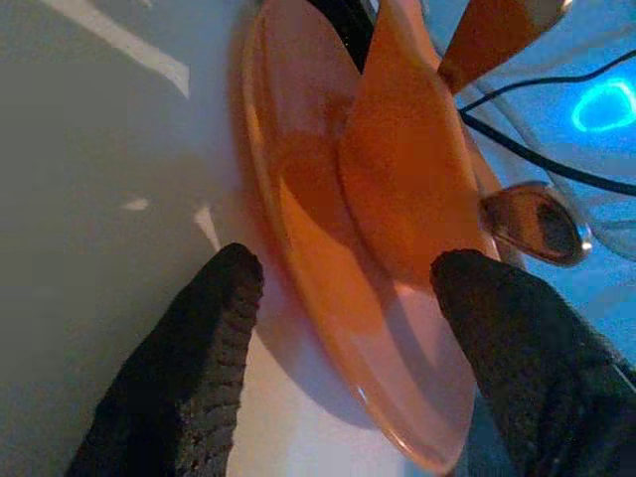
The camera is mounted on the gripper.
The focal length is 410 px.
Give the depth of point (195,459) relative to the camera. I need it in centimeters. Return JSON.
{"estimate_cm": 6.1}
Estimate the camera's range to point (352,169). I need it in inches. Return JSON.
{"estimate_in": 6.7}
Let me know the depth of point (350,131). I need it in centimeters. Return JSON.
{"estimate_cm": 16.6}
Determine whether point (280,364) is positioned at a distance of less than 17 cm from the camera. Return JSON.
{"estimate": true}
